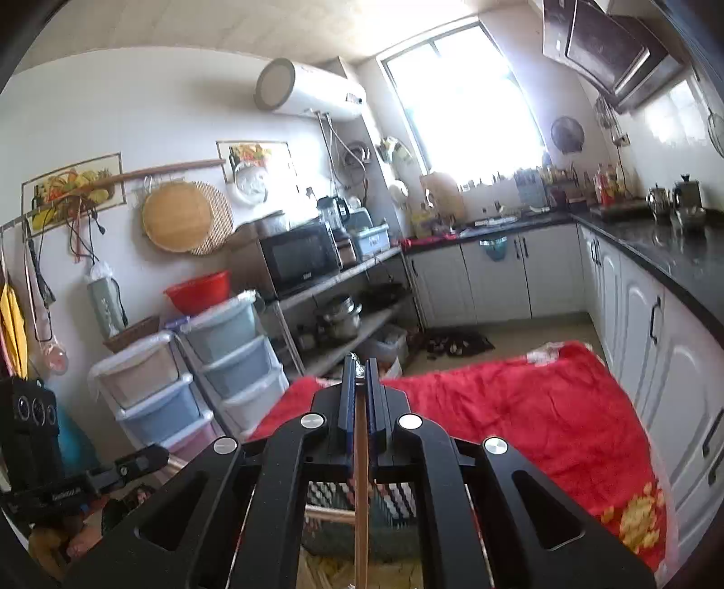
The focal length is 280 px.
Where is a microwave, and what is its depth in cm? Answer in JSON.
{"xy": [280, 264], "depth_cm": 114.3}
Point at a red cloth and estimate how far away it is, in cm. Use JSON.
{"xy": [566, 416], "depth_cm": 32.8}
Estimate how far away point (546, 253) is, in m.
1.428
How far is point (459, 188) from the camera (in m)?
2.112
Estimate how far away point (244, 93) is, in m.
1.415
